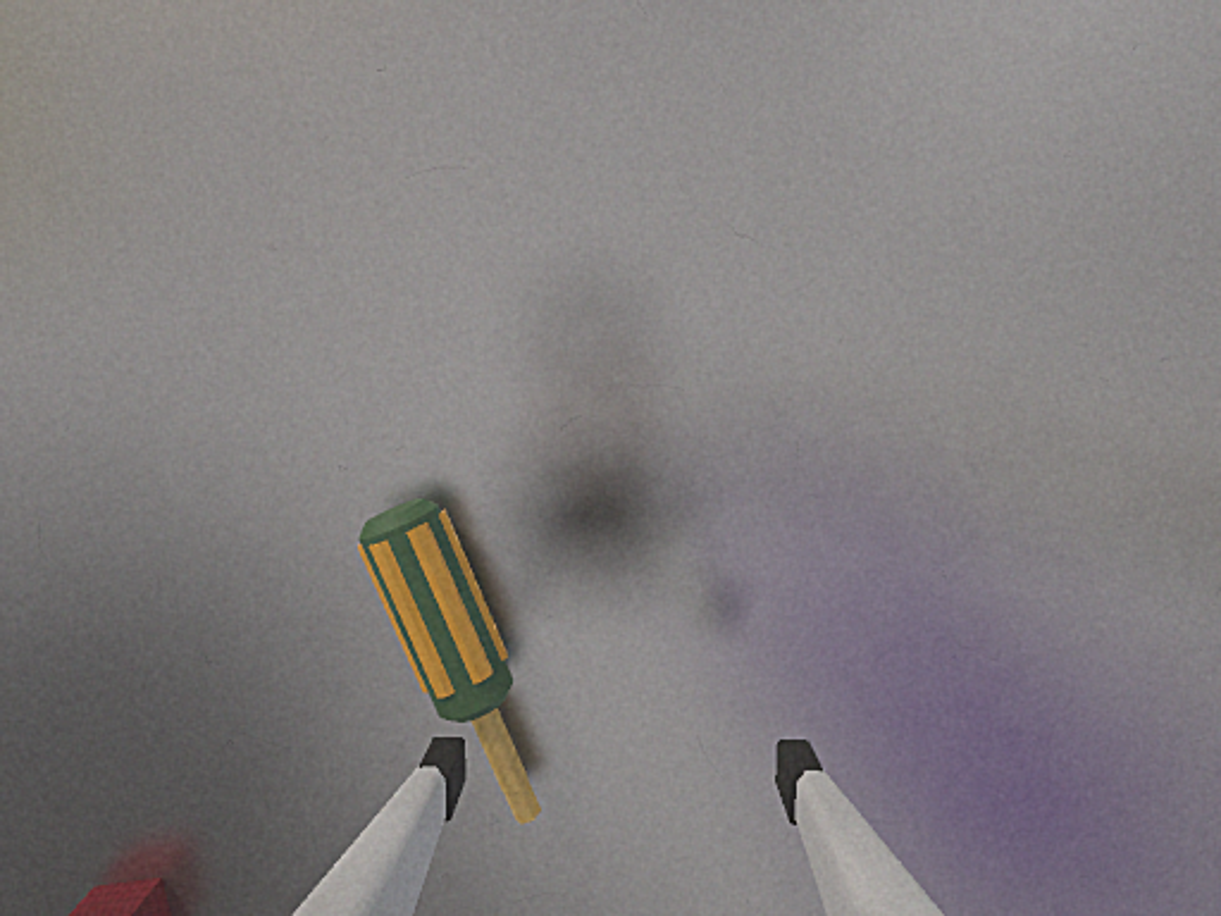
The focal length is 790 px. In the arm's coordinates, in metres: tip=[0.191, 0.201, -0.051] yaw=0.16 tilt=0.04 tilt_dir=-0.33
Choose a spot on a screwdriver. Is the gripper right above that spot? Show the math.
Screwdriver: pixel (447, 630)
Where the gripper would land: (614, 671)
Gap right in the picture ≈ -0.042 m
Gap up in the picture ≈ 0.020 m
Picture right, in the arm's axes = (cos(yaw), sin(yaw)) = (cos(0.16), sin(0.16)) = (0.987, 0.159)
Picture up, in the arm's axes = (-sin(yaw), cos(yaw)) = (-0.159, 0.987)
Move = gap right × picture right + gap up × picture up = -0.042 × (0.987, 0.159) + 0.020 × (-0.159, 0.987) = (-0.045, 0.013) m
Goal = tip + move = (0.191, 0.201) + (-0.045, 0.013) = (0.146, 0.214) m
Distance to move = √((-0.045)² + 0.013²) = 0.047 m
Lined up (within 0.02 m)? 0.047 ≥ 0.02, so no
